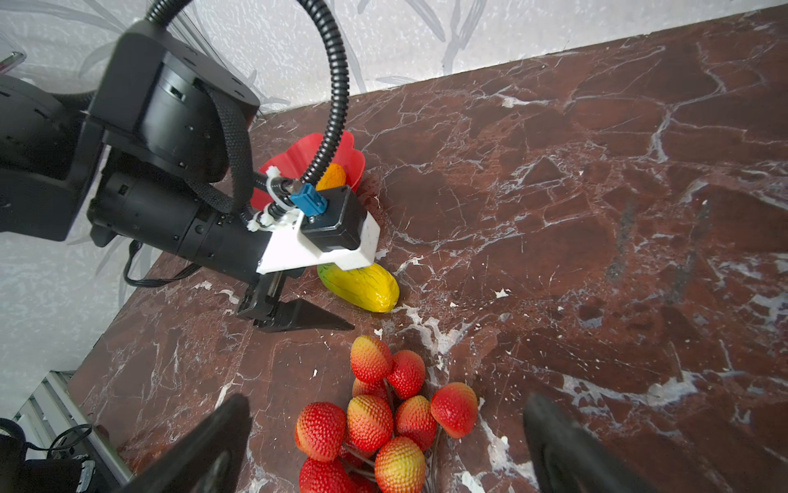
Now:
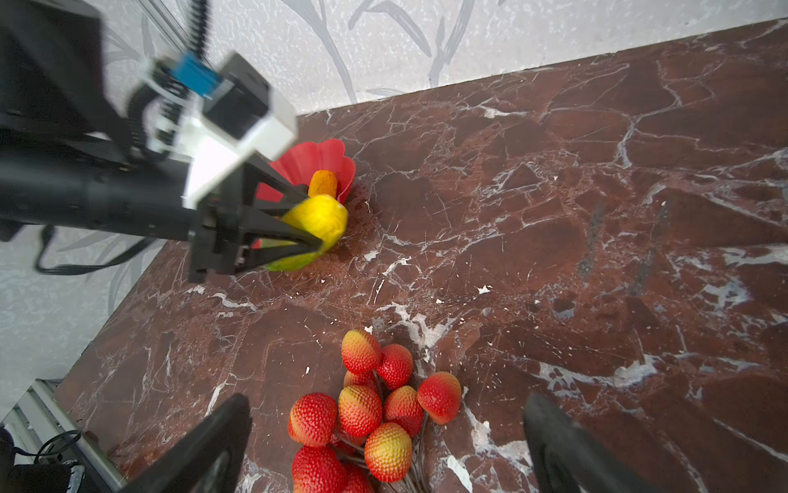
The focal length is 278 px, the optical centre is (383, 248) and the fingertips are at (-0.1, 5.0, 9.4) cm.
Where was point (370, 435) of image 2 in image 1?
[381, 451]
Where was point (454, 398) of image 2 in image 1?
[470, 411]
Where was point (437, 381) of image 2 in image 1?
[452, 393]
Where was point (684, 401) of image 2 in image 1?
[729, 425]
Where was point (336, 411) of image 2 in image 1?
[345, 423]
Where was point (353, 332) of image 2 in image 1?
[363, 338]
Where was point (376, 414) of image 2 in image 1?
[386, 428]
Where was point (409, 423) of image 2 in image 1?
[422, 437]
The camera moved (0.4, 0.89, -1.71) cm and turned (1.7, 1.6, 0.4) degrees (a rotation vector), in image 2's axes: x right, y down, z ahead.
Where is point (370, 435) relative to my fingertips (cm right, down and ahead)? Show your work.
Same point in image 1: (381, 451)
Lens distortion: small
With the camera's turn undone = (381, 451) rotated by (-1.7, -1.6, -0.4) degrees = (375, 464)
Disparity in y = 464 − 435 = 29 px
Pixels from centre = 464 − 248 = 216 px
Depth = (focal length × move down − pixels from centre × move ahead) / disparity = (278 × 0.89 − 216 × (-1.71)) / 29 = (247.42 − (-369.36)) / 29 = 616.78 / 29 = 21.3 cm
Right of the camera ≈ -1.0 cm
Down from the camera ≈ 13.5 cm
Offset = (right, down, depth) − fingertips = (-1.0, 13.5, 21.3) − (-0.1, 5.0, 9.4) = (-0.9, 8.5, 11.9) cm
Would closing now pinch that exact spot? no
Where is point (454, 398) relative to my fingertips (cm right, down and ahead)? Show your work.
Same point in image 1: (470, 411)
Lens distortion: small
With the camera's turn undone = (470, 411) rotated by (-1.7, -1.6, -0.4) degrees = (464, 420)
Disparity in y = 420 − 398 = 22 px
Pixels from centre = 420 − 248 = 172 px
Depth = (focal length × move down − pixels from centre × move ahead) / disparity = (278 × 0.89 − 172 × (-1.71)) / 22 = (247.42 − (-294.12)) / 22 = 541.54 / 22 = 24.6 cm
Right of the camera ≈ 6.3 cm
Down from the camera ≈ 12.4 cm
Offset = (right, down, depth) − fingertips = (6.3, 12.4, 24.6) − (-0.1, 5.0, 9.4) = (6.4, 7.4, 15.2) cm
Would closing now pinch that exact spot? no
